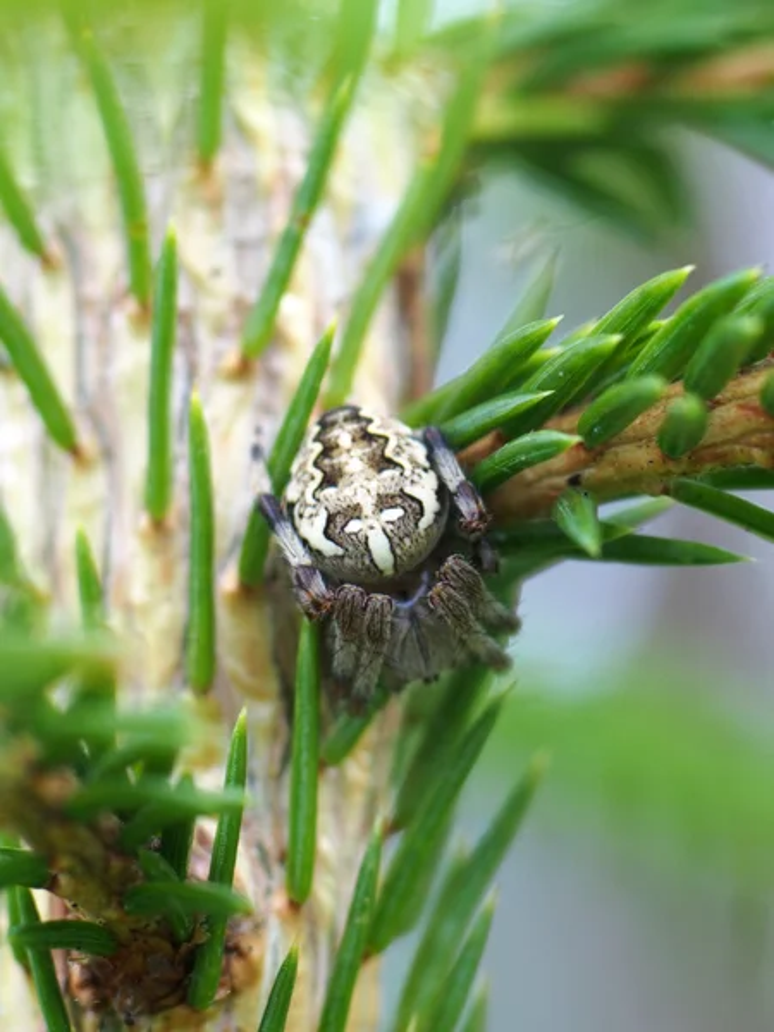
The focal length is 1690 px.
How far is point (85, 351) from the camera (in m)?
0.08
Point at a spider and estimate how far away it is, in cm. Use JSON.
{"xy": [386, 552], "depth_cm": 7.0}
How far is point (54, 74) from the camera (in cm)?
8.9
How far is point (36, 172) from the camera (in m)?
0.09
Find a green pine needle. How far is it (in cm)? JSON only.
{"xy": [408, 224], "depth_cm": 8.3}
